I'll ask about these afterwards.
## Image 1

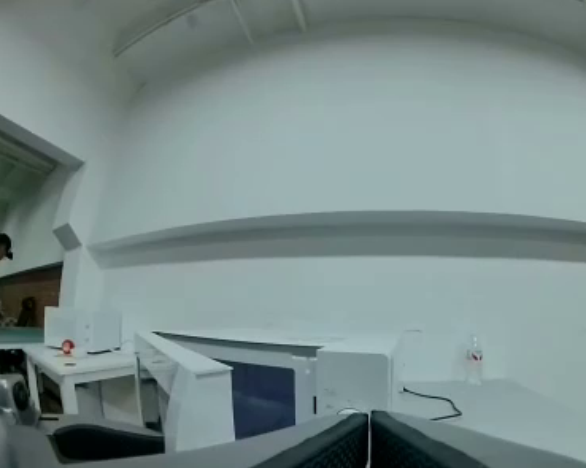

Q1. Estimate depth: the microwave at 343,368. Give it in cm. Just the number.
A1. 21.1

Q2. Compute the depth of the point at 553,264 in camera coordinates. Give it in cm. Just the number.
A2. 67.5

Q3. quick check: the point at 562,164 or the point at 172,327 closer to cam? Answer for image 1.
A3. point at 562,164

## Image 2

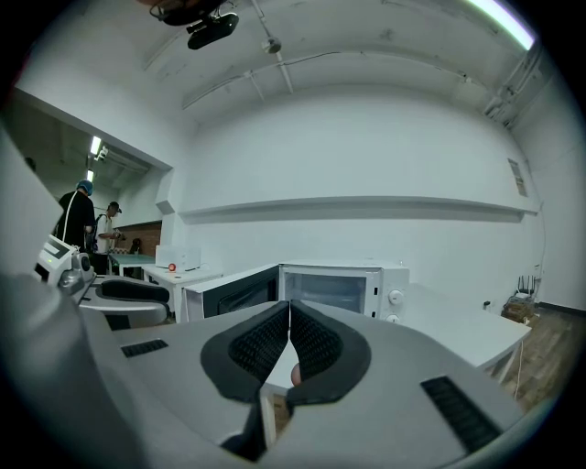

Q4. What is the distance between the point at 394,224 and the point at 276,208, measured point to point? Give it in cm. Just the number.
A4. 106.5

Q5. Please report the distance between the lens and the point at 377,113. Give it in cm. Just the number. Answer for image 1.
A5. 112.2

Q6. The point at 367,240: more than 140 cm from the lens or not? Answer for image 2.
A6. no

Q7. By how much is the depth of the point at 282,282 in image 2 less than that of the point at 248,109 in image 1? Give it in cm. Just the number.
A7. 98.3

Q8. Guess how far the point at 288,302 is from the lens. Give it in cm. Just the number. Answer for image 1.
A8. 109.8

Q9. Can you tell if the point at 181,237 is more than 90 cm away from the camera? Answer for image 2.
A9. yes

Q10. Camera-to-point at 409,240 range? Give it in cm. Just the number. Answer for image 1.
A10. 97.9

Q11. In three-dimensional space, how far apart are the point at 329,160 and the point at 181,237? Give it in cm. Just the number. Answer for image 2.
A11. 201.3

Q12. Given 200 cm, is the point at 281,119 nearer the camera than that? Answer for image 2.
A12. yes

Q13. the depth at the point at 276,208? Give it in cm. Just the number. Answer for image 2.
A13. 131.1

